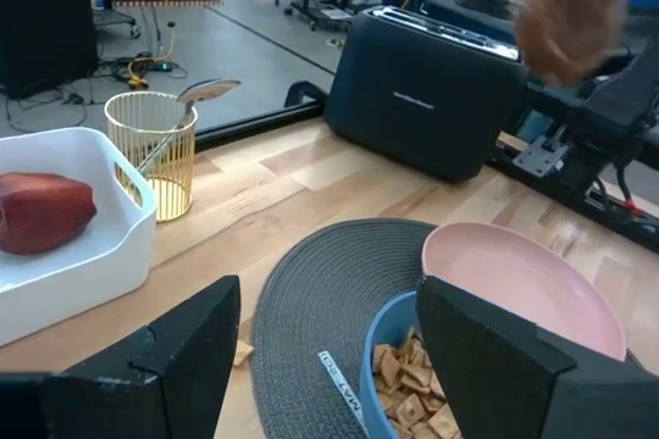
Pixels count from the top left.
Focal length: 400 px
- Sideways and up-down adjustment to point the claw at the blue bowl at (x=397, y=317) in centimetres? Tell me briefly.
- The offset is 6.3 centimeters to the right and 10.5 centimeters down.
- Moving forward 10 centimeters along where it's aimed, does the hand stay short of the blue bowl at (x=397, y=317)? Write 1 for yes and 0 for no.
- 1
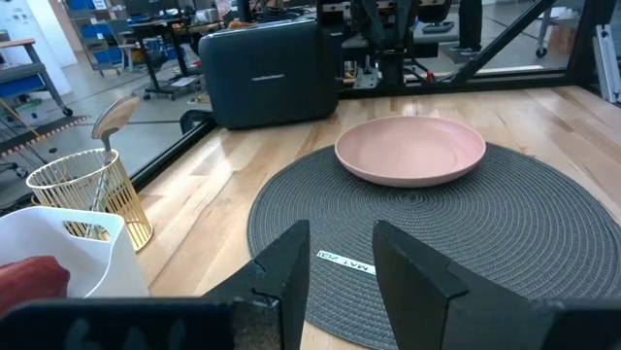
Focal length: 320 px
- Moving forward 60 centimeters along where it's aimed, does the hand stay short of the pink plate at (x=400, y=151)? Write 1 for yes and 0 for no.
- 0
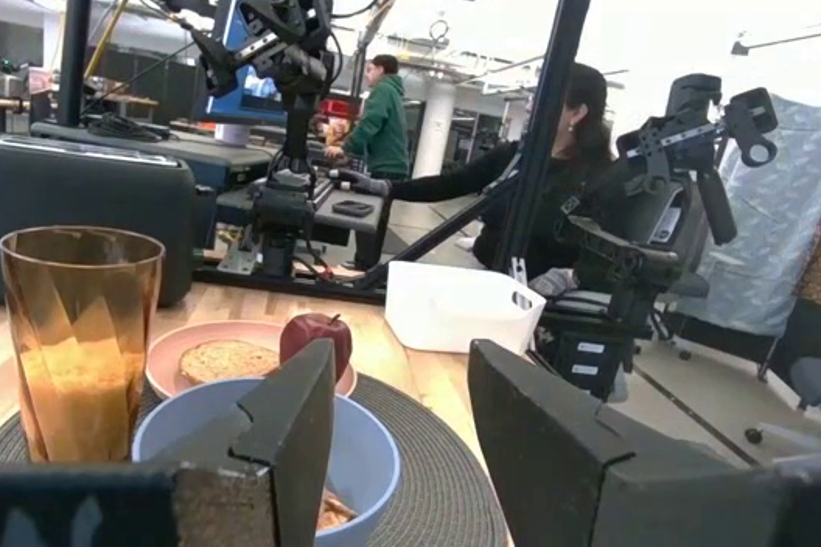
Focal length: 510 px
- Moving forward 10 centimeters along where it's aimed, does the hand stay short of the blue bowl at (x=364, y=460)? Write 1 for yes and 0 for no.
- 1
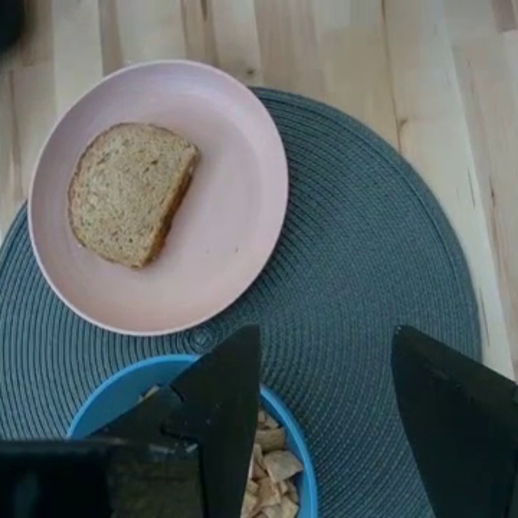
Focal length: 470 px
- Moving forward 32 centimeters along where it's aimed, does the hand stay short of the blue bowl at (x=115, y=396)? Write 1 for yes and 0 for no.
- 0
